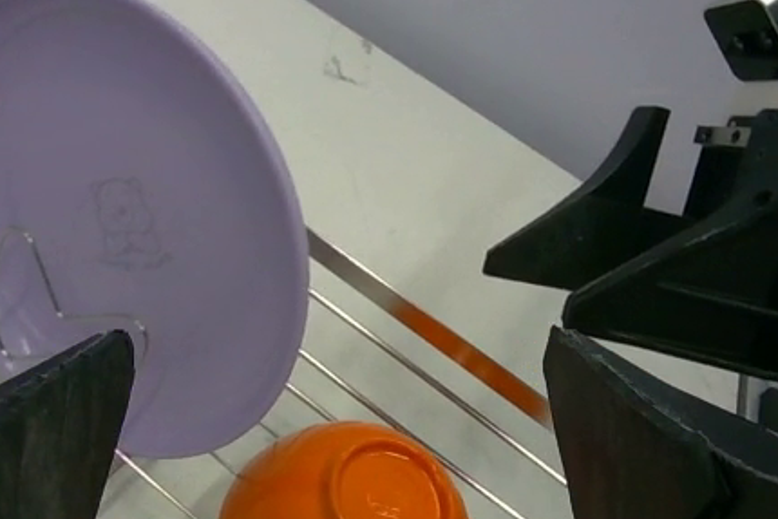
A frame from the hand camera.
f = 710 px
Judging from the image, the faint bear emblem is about 37 mm long.
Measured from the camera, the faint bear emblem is 293 mm away.
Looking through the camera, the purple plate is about 278 mm away.
